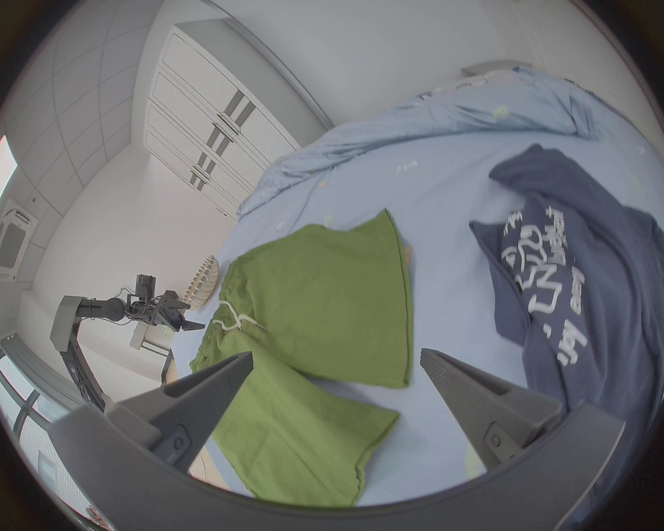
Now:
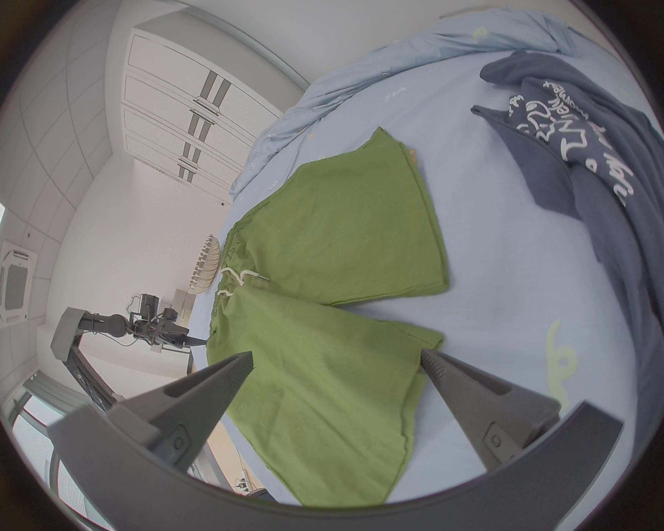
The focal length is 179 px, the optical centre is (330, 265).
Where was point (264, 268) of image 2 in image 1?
[261, 316]
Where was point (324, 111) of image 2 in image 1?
[338, 161]
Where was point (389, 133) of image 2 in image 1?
[392, 219]
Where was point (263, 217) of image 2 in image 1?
[267, 261]
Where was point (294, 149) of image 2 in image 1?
[304, 193]
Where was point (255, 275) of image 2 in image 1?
[253, 323]
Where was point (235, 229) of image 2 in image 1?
[238, 262]
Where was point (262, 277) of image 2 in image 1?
[259, 326]
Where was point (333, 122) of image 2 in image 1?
[345, 178]
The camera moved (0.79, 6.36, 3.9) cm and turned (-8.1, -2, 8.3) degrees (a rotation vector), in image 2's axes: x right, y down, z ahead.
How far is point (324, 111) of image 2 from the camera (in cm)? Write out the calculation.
Same point in image 1: (338, 161)
Lens distortion: too large to triangulate
Estimated depth ≈ 48.4 cm
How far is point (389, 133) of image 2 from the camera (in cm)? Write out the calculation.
Same point in image 1: (392, 219)
Lens distortion: too large to triangulate
Estimated depth ≈ 21.6 cm
